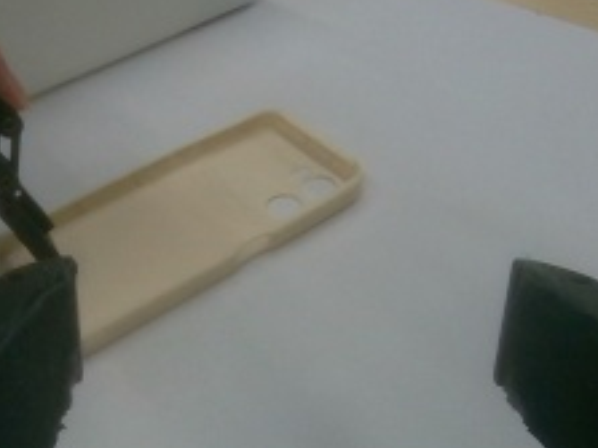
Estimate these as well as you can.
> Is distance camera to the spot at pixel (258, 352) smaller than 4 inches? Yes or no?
No
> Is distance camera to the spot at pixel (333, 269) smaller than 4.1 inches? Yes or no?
No
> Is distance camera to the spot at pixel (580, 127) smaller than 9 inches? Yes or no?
No
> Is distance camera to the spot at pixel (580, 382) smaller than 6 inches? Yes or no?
Yes
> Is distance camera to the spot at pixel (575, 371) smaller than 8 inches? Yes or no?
Yes
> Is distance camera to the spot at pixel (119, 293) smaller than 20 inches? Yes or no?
Yes
